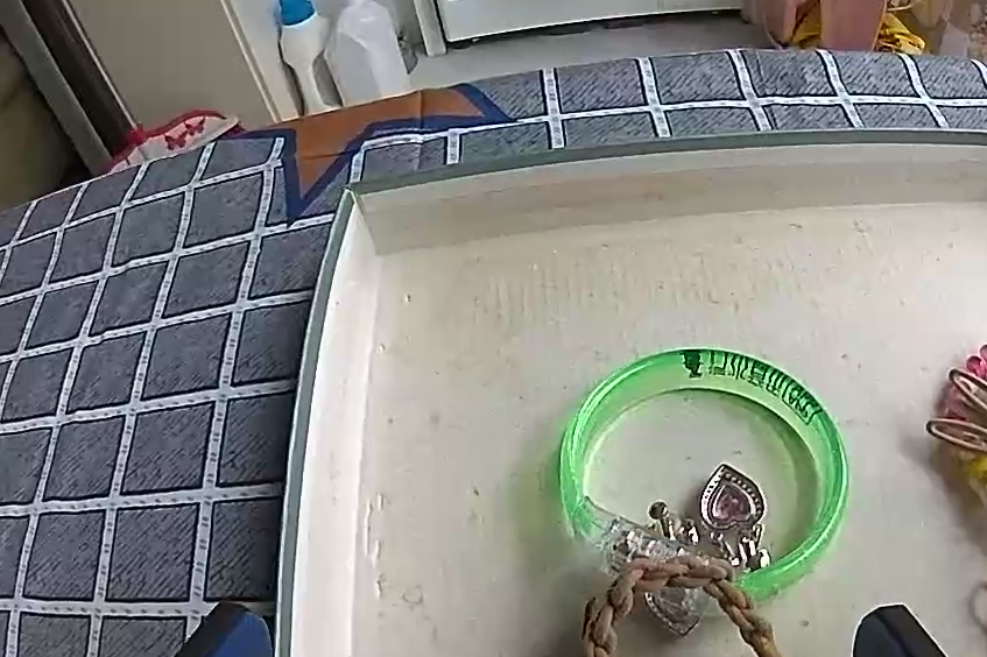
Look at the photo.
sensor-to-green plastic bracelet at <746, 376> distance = 20 cm.
